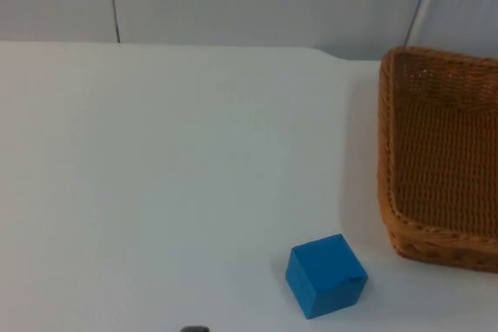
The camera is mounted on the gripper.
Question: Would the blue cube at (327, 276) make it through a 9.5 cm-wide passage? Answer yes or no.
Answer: Yes.

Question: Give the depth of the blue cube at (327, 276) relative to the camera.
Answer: 44.3 cm.

